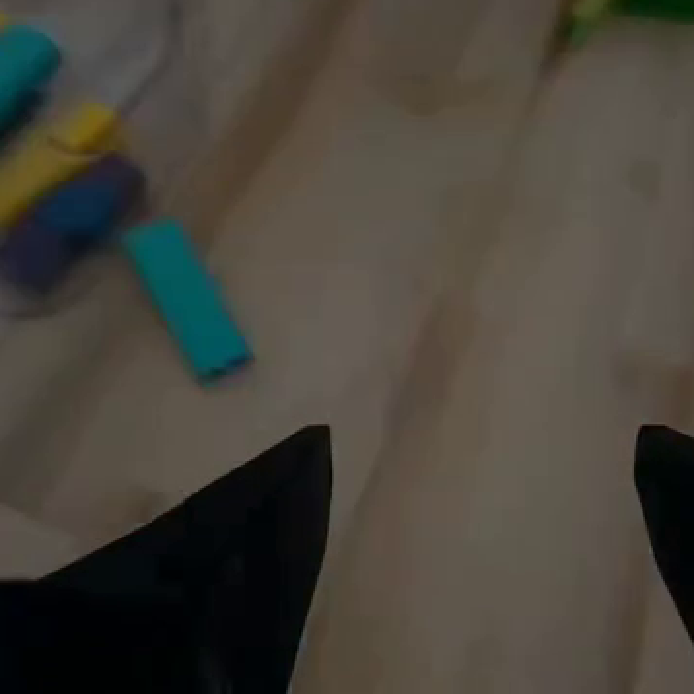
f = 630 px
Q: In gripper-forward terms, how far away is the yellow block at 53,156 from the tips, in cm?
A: 19.3 cm
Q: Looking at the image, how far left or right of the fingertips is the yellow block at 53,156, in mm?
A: 181 mm left
